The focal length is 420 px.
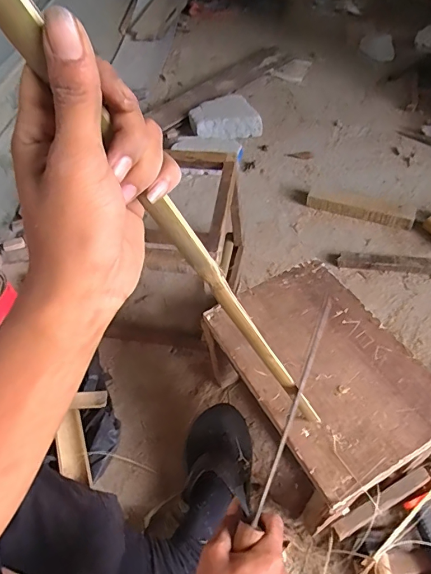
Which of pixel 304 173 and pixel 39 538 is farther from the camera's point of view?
pixel 304 173

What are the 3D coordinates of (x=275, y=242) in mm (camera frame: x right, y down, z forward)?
(151, -112, 1050)

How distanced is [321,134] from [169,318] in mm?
839

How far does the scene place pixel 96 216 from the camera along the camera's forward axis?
18.9 centimetres

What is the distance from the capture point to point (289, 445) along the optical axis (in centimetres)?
52.5

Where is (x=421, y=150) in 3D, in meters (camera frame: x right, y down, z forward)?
(0.617, -0.409, 1.252)

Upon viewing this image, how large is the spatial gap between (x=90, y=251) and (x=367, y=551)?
2.119ft

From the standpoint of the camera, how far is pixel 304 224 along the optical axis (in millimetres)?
1088

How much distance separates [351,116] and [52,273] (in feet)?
4.721

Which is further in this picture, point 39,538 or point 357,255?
point 357,255

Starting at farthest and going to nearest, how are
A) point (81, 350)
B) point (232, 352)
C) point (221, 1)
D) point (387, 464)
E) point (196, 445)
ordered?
point (221, 1)
point (196, 445)
point (232, 352)
point (387, 464)
point (81, 350)

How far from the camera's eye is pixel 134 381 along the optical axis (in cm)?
83.2

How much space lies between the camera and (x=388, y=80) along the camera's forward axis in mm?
1535

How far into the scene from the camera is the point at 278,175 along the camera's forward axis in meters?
1.227

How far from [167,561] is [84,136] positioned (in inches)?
22.67

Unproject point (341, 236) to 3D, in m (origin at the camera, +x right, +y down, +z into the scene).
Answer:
(0.314, -0.125, 1.044)

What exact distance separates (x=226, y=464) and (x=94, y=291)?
504 millimetres

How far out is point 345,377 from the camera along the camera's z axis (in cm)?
57.5

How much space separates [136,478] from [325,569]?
33.1 centimetres

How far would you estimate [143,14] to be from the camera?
6.678ft

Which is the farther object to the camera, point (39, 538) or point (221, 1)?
point (221, 1)

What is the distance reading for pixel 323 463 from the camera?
19.99 inches

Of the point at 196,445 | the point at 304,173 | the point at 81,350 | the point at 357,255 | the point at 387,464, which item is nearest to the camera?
the point at 81,350
